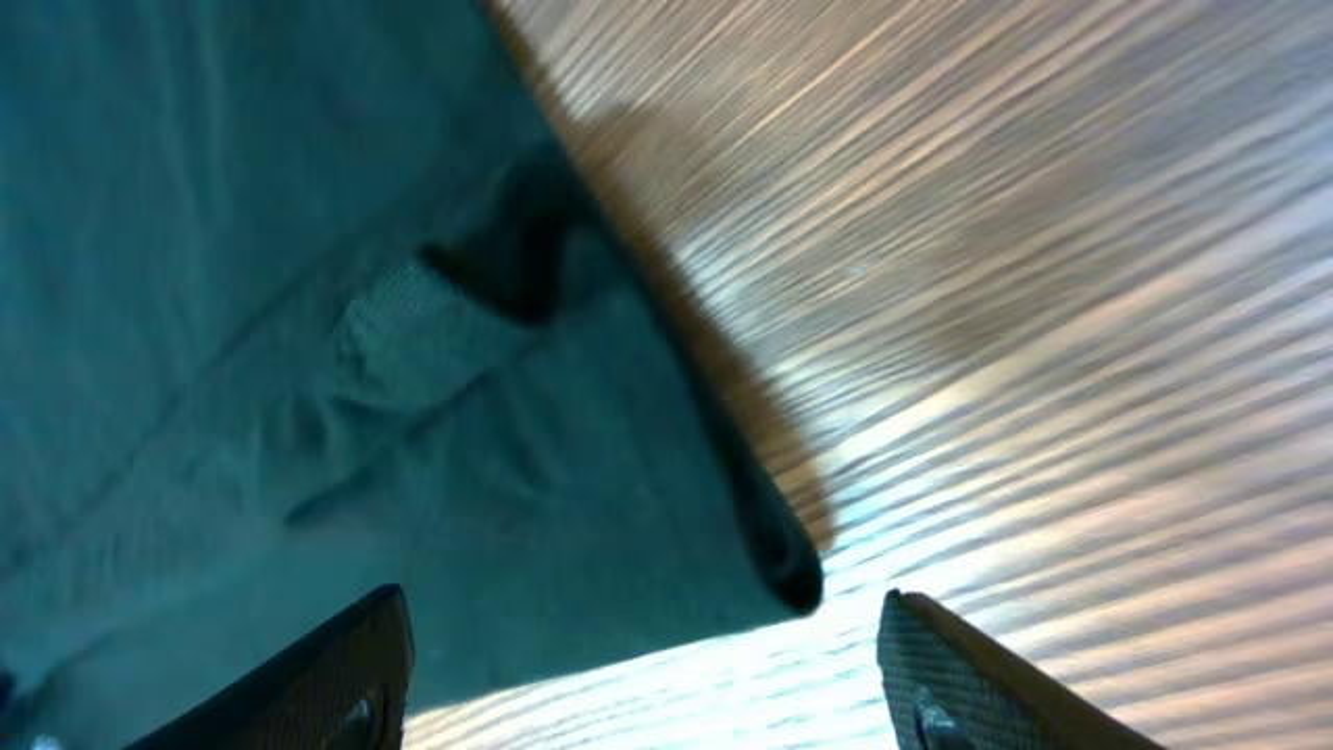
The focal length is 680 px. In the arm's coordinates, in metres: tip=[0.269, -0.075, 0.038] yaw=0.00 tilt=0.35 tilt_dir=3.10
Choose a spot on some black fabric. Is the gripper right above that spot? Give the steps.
Black fabric: pixel (355, 392)
Going straight down, the gripper lands at: (744, 452)
Error right in the image ≈ -0.097 m
Error up in the image ≈ -0.002 m
Image right, in the arm's axes = (cos(yaw), sin(yaw)) = (cos(0.00), sin(0.00)) = (1.000, 0.000)
Image up, in the arm's axes = (-sin(yaw), cos(yaw)) = (0.000, 1.000)
Move = error right · image right + error up · image up = -0.097 · (1.000, 0.000) + (-0.002) · (0.000, 1.000) = (-0.097, -0.002) m
Goal = tip + move = (0.269, -0.075) + (-0.097, -0.002) = (0.172, -0.077) m
Distance to move = √((-0.097)² + (-0.002)²) = 0.097 m
Lined up (within 0.02 m)? 0.097 ≥ 0.02, so no
